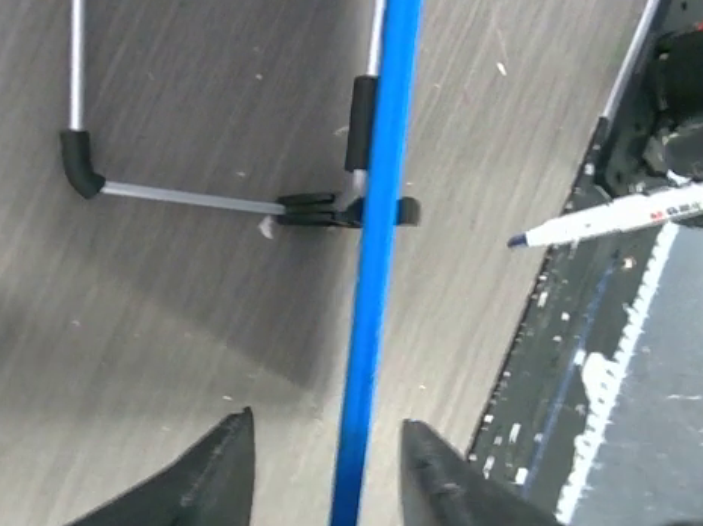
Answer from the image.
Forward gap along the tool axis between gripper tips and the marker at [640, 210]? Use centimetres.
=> About 8.4 centimetres.
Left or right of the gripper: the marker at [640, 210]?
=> Right, judging by the image.
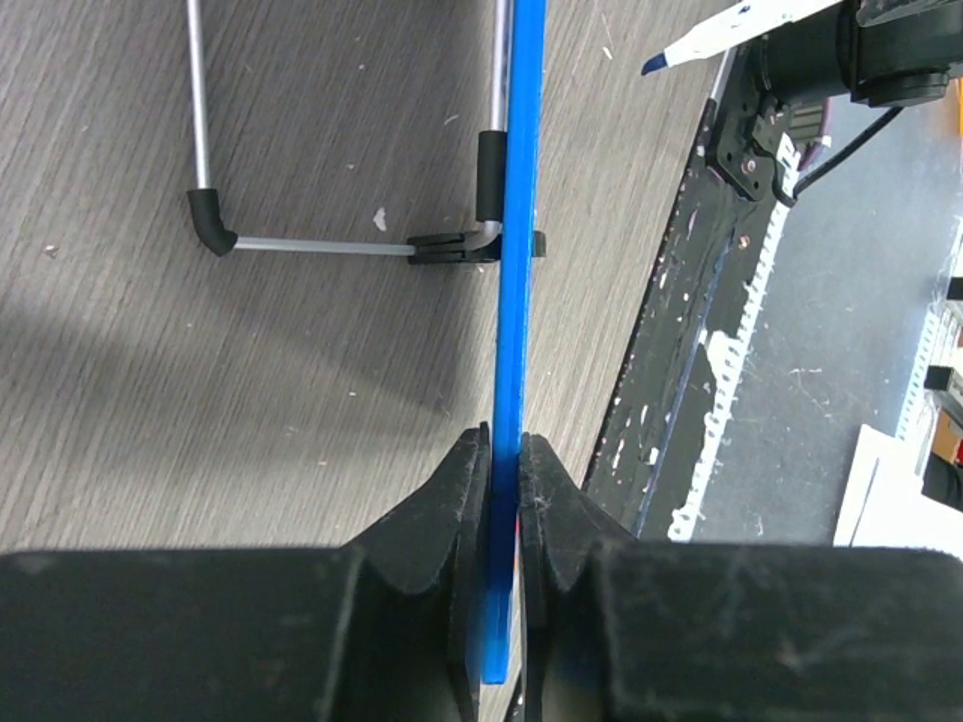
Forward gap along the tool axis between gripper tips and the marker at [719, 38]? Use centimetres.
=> About 7.8 centimetres.
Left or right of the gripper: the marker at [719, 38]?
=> Right, judging by the image.
